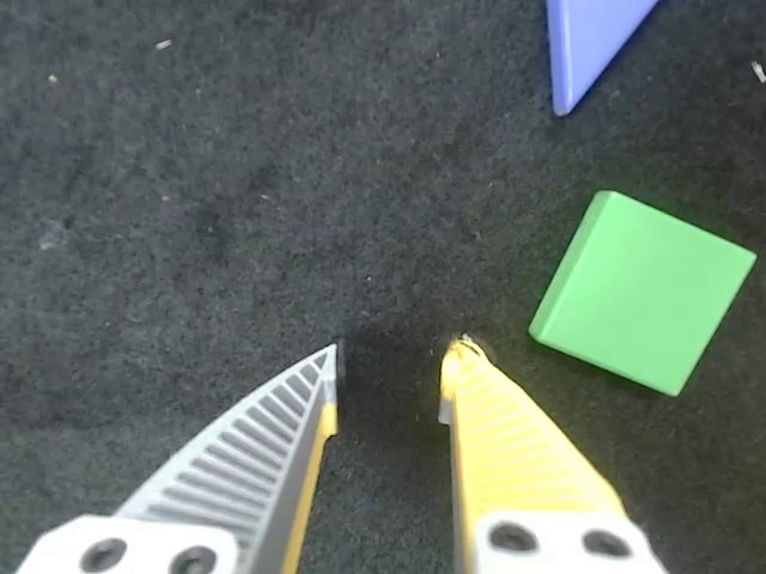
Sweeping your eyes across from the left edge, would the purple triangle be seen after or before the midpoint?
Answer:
after
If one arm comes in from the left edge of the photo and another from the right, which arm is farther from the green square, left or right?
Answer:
left
